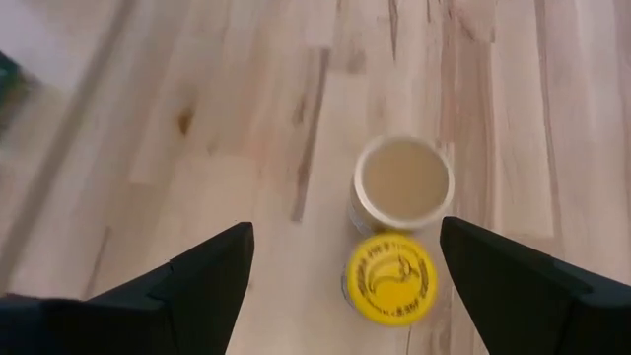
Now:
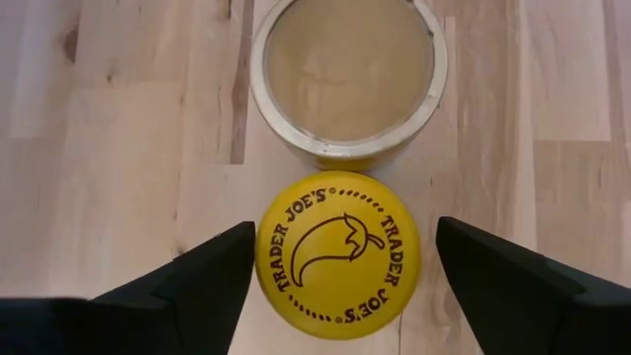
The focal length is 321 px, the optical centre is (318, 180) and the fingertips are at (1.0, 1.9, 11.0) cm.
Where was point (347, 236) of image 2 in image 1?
[400, 269]
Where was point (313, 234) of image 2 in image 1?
[381, 265]
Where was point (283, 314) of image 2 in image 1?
[360, 307]
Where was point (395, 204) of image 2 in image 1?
[426, 255]
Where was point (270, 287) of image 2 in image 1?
[355, 291]
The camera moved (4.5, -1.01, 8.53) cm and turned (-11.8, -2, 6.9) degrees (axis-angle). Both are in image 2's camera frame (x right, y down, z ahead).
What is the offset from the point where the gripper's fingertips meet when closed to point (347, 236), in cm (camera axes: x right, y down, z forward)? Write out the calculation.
Same point in image 1: (400, 269)
Lens distortion: small
With the camera's turn undone = (400, 269) rotated by (11.8, 2, -6.9) degrees = (415, 191)
Shift in x = 415 − 347 = 68 px
Pixels from centre = 415 − 318 = 97 px
Depth = (focal length × move right − pixels from centre × move ahead) / shift = (321 × 4.5 − 97 × 8.53) / 68 = (1444.5 − 827.41) / 68 = 617.09 / 68 = 9.1 cm
Right of the camera = (x − centre x) × depth / focal length = (347 − 318) × 9.1 / 321 = 0.8 cm
Down from the camera = (y − centre y) × depth / focal length = (236 − 180) × 9.1 / 321 = 1.6 cm
Offset = (right, down, depth) − fingertips = (0.8, 1.6, 9.1) − (1.0, 1.9, 11.0) = (-0.2, -0.3, -1.9) cm
Between the fingers? yes
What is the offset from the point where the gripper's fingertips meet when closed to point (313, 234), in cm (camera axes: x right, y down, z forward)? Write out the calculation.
Same point in image 1: (381, 265)
Lens distortion: small
With the camera's turn undone = (381, 265) rotated by (11.8, 2, -6.9) degrees = (396, 189)
Shift in x = 396 − 313 = 83 px
Pixels from centre = 396 − 318 = 78 px
Depth = (focal length × move right − pixels from centre × move ahead) / shift = (321 × 4.5 − 78 × 8.53) / 83 = (1444.5 − 665.34) / 83 = 779.16 / 83 = 9.4 cm
Right of the camera = (x − centre x) × depth / focal length = (313 − 318) × 9.4 / 321 = -0.1 cm
Down from the camera = (y − centre y) × depth / focal length = (234 − 180) × 9.4 / 321 = 1.6 cm
Offset = (right, down, depth) − fingertips = (-0.1, 1.6, 9.4) − (1.0, 1.9, 11.0) = (-1.1, -0.3, -1.6) cm
Between the fingers? yes
